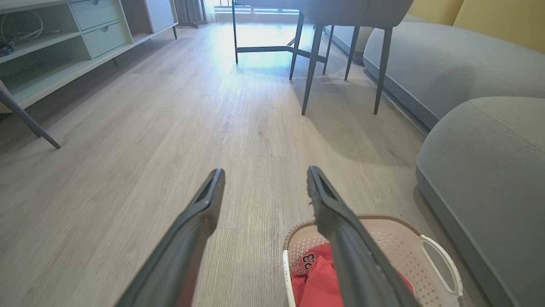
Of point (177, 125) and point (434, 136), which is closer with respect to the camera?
point (434, 136)

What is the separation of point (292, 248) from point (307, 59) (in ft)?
5.386

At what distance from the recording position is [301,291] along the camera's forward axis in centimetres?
42.9

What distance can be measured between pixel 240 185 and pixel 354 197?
15.23 inches

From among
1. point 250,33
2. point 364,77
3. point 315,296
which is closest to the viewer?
point 315,296

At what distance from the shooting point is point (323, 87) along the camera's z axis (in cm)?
135.3

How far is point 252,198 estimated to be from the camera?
679mm

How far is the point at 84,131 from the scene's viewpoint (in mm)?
977

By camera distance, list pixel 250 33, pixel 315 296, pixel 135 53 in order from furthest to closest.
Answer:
pixel 250 33 → pixel 135 53 → pixel 315 296

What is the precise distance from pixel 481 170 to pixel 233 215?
62.6 cm

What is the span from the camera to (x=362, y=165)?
2.628ft

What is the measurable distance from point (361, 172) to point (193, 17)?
303.2cm

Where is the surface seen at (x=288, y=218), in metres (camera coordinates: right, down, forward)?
(0.053, 0.222, 0.622)

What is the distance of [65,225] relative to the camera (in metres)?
0.596

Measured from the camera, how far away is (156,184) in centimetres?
72.3

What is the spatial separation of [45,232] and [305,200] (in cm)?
79.2

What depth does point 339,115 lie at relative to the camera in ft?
3.561

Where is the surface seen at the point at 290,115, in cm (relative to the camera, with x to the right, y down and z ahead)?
(10.1, -15.4, 108.4)

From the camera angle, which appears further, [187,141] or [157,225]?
[187,141]

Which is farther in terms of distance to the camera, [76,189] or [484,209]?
[76,189]

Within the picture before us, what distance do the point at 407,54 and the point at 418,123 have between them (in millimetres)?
387

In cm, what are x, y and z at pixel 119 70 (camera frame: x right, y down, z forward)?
(-117.8, -57.4, 157.6)

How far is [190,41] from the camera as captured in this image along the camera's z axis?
7.333ft
